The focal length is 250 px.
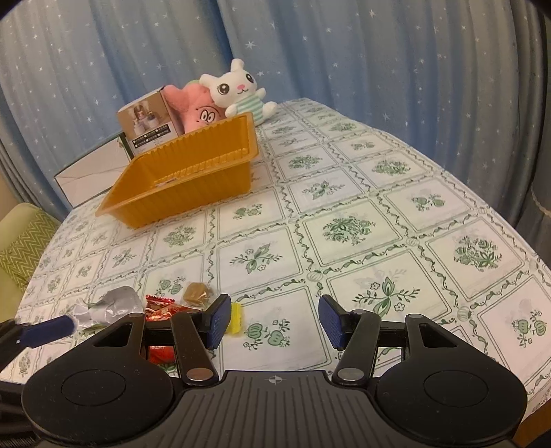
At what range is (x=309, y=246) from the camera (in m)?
0.254

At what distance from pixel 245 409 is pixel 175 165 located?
0.518 metres

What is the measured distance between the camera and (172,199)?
345 mm

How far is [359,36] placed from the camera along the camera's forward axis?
1.972 ft

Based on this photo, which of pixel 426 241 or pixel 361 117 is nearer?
pixel 426 241

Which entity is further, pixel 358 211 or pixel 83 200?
pixel 83 200

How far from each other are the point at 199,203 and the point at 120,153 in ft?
1.261

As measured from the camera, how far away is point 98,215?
32.7cm

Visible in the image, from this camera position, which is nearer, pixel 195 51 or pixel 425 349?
pixel 425 349

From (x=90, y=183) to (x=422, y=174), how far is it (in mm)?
773

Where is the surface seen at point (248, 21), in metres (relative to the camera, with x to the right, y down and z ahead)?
(-0.079, -0.636, 0.555)

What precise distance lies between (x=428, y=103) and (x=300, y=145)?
688 mm

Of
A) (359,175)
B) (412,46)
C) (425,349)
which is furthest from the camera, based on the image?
(412,46)

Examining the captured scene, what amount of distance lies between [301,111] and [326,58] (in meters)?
0.288

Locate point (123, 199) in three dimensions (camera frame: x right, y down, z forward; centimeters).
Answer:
(-26.8, -6.9, 39.5)

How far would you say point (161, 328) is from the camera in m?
0.081

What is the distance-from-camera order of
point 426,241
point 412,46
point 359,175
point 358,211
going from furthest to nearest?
point 412,46 → point 359,175 → point 358,211 → point 426,241

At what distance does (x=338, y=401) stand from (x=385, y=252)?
195 millimetres

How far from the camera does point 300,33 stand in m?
0.621

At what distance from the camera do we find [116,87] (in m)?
0.729

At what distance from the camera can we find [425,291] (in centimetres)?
17.9

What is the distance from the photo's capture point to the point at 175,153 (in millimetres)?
474

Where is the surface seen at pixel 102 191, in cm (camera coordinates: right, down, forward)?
(-49.0, -13.3, 60.1)
